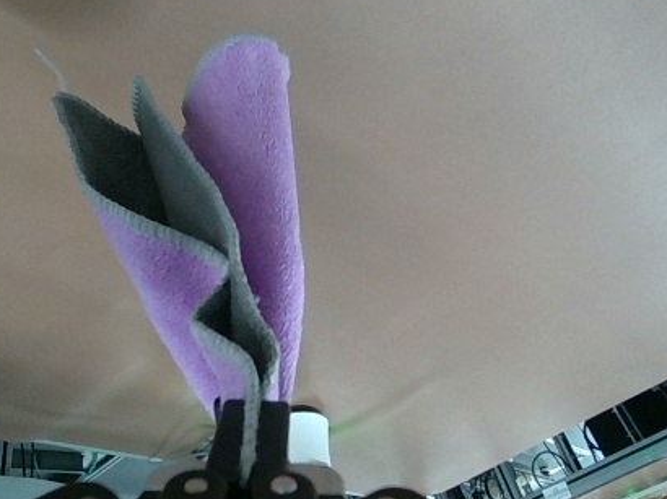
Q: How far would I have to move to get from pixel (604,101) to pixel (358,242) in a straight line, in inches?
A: About 11.0 in apart.
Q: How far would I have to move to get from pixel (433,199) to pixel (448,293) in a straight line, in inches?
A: About 7.5 in apart.
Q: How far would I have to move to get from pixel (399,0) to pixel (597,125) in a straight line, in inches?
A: About 11.2 in apart.
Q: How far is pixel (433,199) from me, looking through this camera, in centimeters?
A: Pixel (433,199) sits about 66.0 cm away.
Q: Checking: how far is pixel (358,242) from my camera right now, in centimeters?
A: Its depth is about 68.1 cm.
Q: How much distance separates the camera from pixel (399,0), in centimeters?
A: The depth is 47.1 cm.
